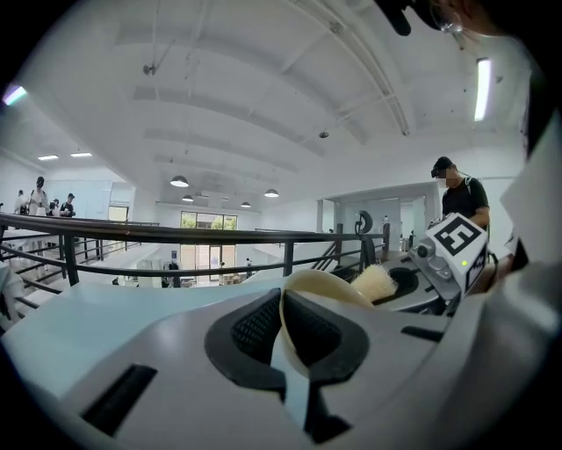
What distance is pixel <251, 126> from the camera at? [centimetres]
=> 302.9 cm.
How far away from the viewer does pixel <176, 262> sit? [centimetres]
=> 577.7 cm.
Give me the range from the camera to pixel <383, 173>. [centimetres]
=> 289.1 cm.
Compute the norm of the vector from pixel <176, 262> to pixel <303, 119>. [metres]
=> 8.144 m.
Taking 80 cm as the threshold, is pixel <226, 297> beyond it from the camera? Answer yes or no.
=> No.
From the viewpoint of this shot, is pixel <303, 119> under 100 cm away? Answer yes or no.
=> No.
